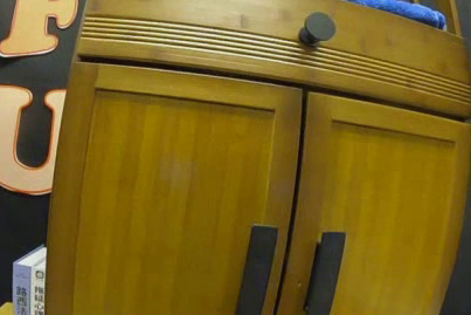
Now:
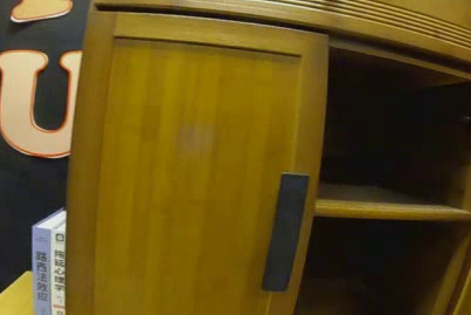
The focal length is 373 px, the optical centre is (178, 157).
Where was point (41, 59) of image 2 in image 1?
[26, 95]
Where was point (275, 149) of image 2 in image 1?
[247, 201]
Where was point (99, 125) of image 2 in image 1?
[79, 174]
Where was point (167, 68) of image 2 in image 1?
[146, 120]
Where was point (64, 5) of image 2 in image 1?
[50, 42]
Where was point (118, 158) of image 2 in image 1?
[97, 206]
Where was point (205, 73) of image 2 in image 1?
[181, 126]
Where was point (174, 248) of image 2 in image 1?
[149, 292]
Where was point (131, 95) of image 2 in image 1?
[110, 146]
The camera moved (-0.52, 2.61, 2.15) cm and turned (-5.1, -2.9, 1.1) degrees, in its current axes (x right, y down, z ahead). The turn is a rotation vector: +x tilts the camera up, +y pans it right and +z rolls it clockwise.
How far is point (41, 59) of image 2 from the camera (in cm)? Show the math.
Same point in image 1: (26, 95)
Lens distortion: too large to triangulate
Depth by eye ≈ 98.5 cm
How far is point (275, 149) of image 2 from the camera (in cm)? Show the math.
Same point in image 1: (247, 201)
Lens distortion: too large to triangulate
Depth by eye ≈ 40.3 cm
